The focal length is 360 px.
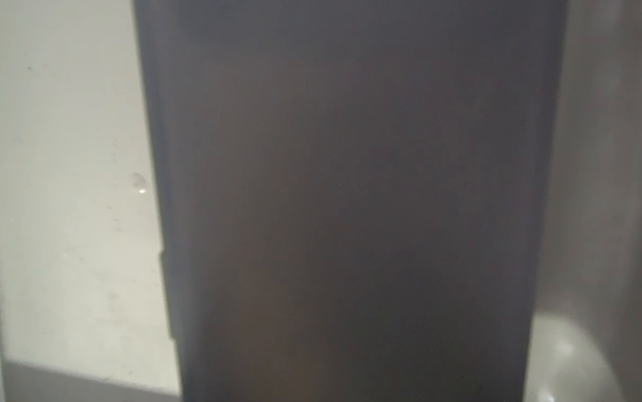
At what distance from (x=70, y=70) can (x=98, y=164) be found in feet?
0.106

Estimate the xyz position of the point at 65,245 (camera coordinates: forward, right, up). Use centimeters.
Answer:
(14.3, -9.9, -1.6)

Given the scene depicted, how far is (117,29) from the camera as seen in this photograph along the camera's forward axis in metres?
0.129

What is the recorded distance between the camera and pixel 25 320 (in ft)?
0.492

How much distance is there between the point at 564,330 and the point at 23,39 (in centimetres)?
21.0

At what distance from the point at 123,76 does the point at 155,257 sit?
6.2cm

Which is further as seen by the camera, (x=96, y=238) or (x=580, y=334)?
(x=96, y=238)

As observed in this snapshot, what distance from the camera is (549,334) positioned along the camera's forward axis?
112 mm

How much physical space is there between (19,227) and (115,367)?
6.4 centimetres

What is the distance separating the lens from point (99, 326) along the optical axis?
145 millimetres

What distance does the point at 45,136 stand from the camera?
0.139m

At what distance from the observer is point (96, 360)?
0.482 ft

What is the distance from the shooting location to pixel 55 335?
0.149 m

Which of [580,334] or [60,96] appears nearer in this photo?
[580,334]

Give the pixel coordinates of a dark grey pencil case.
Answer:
(352,168)

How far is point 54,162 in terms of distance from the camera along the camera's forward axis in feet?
0.457

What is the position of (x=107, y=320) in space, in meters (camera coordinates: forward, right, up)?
(0.144, -0.084, -0.044)
